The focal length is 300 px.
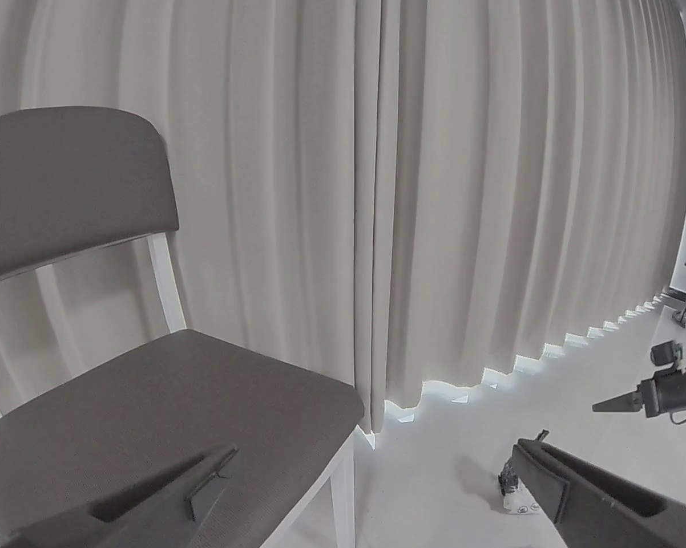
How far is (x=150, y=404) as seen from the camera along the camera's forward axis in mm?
322

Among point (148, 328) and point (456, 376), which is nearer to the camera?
point (148, 328)

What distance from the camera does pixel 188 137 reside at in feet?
1.597

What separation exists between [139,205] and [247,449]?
0.389m

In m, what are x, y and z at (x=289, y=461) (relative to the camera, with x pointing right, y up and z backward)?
(-0.054, -0.177, -0.246)

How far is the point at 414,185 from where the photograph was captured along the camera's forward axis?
0.670m

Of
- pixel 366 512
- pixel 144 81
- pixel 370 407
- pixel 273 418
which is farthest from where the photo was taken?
pixel 370 407

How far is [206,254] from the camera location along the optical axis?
22.42 inches

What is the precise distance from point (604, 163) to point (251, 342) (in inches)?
55.71

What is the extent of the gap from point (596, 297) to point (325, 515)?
1412 mm

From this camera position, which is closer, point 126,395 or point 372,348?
point 126,395

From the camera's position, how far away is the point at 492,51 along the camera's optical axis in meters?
0.613

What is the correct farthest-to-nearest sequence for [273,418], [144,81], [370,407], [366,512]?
1. [370,407]
2. [366,512]
3. [144,81]
4. [273,418]

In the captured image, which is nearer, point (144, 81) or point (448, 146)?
point (144, 81)

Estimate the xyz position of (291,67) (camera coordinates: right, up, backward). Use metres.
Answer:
(-0.106, 0.414, -0.526)

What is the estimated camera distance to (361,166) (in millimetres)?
562

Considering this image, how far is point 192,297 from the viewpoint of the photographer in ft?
1.818

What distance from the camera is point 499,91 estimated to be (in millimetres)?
641

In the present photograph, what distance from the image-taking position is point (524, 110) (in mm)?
696

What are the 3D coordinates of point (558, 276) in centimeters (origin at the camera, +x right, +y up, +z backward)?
(75.5, 0.4, -88.4)

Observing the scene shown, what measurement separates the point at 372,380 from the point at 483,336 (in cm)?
39.3

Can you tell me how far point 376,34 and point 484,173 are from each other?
1.415 feet

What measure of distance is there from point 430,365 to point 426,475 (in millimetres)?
360
